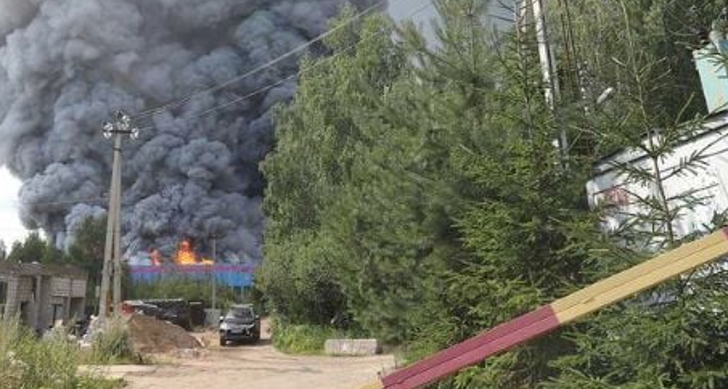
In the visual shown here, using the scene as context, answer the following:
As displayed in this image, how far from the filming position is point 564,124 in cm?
626

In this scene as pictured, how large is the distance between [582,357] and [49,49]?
280 ft

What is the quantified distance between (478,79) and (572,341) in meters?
3.49

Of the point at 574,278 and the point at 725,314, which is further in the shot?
the point at 574,278

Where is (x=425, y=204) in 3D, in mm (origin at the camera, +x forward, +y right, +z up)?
(7605, 735, -122)

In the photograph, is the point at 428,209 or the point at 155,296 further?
the point at 155,296

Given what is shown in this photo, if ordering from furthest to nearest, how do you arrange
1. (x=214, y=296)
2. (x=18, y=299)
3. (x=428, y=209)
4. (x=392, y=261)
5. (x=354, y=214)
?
(x=214, y=296), (x=18, y=299), (x=354, y=214), (x=392, y=261), (x=428, y=209)

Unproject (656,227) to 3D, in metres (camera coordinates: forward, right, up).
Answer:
(4.84, 2.19, -0.24)

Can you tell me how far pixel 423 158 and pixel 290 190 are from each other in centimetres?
2534

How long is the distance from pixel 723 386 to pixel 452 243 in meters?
3.63

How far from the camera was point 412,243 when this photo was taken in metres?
7.78

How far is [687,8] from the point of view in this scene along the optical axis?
78.9 feet

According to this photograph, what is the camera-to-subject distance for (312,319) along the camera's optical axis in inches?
1080

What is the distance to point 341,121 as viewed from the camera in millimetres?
30159

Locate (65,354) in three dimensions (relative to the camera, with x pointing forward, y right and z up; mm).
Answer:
(8742, -4443, -2376)

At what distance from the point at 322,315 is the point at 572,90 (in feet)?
67.2

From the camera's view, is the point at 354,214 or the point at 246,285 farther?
the point at 246,285

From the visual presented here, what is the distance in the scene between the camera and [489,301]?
627cm

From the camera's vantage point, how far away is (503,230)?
5.88 m

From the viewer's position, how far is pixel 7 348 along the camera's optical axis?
699 cm

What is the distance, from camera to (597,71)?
1371 centimetres

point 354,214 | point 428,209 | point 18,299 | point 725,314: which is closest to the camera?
point 725,314

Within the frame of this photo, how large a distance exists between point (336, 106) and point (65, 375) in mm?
24016
